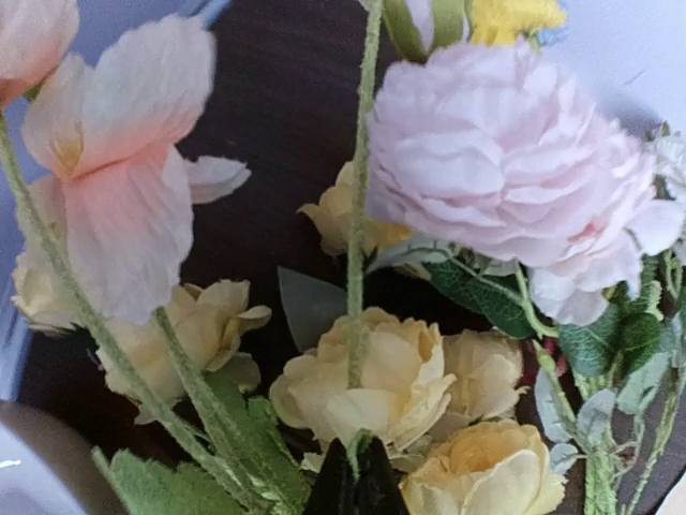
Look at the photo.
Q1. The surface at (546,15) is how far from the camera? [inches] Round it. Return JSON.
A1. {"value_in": 5}

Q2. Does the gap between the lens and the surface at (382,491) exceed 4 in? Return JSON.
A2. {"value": false}

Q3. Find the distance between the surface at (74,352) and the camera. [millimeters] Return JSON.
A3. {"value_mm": 130}

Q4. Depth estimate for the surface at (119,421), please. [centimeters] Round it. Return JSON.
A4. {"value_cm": 13}

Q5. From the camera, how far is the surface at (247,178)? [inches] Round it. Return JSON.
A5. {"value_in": 6}

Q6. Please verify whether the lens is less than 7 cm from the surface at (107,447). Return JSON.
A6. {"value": false}

